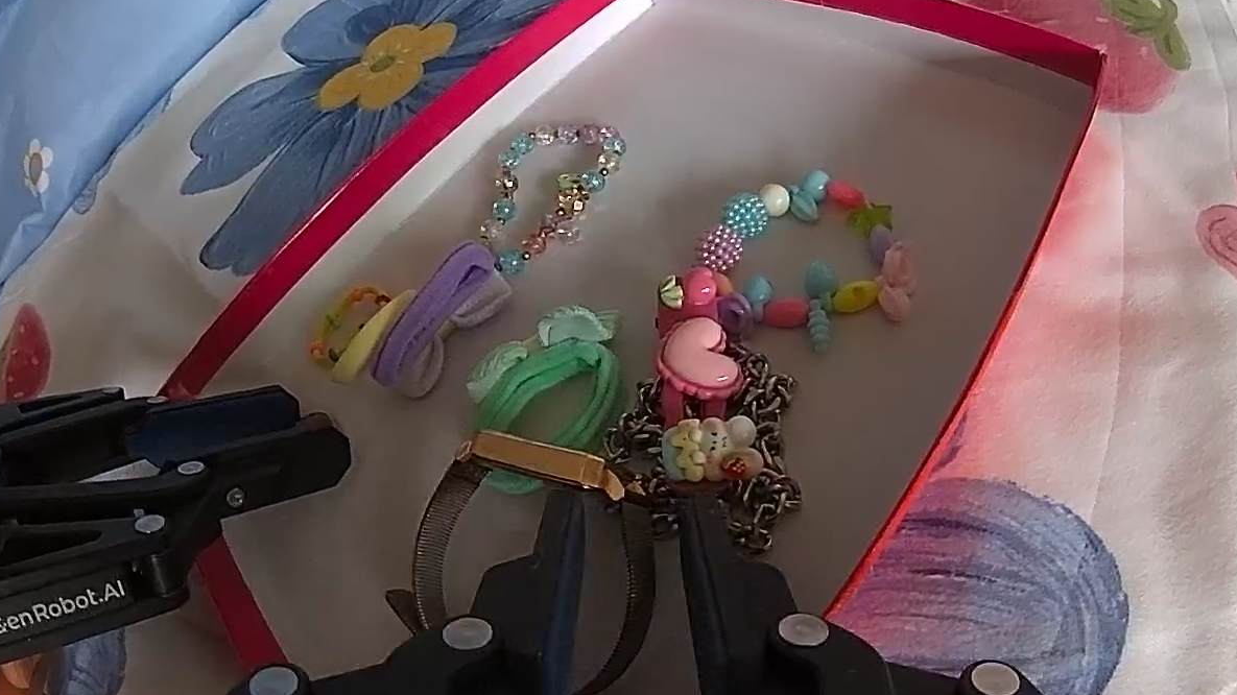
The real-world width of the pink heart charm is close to 14 millimetres.
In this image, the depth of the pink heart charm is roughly 139 millimetres.
